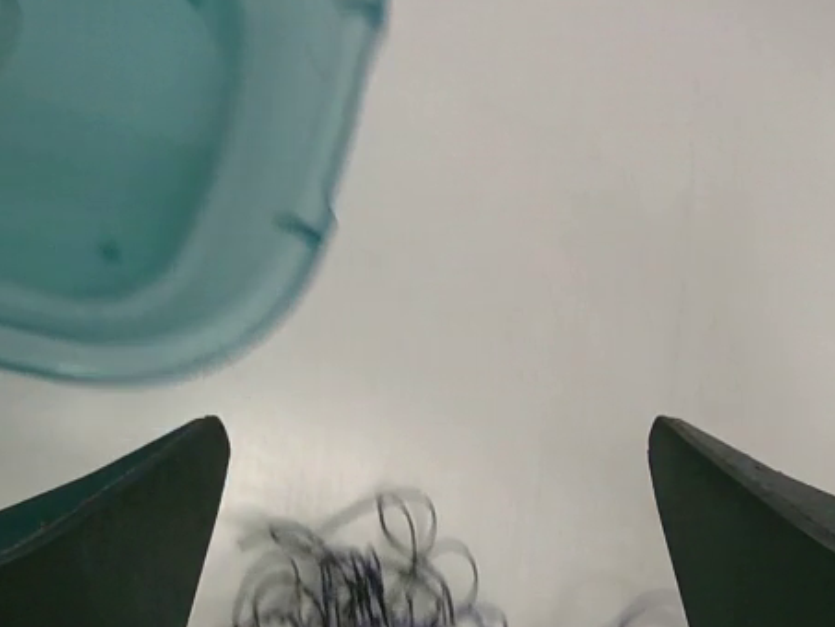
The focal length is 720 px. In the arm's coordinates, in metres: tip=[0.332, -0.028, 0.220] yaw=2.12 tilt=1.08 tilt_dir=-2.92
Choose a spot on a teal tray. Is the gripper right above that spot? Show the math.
Teal tray: at (104, 87)
Spot straight below the gripper: (174, 435)
Offset right in the picture ≈ -0.037 m
Offset up in the picture ≈ 0.155 m
Picture right, in the arm's axes = (cos(yaw), sin(yaw)) = (cos(2.12), sin(2.12)) = (-0.522, 0.853)
Picture up, in the arm's axes = (-sin(yaw), cos(yaw)) = (-0.853, -0.522)
Move = offset right × picture right + offset up × picture up = -0.037 × (-0.522, 0.853) + 0.155 × (-0.853, -0.522) = (-0.113, -0.112) m
New position = tip + move = (0.332, -0.028) + (-0.113, -0.112) = (0.219, -0.140) m
Length of the move = √((-0.113)² + (-0.112)²) = 0.159 m
Lined up (within 0.02 m)? 0.159 ≥ 0.02, so no
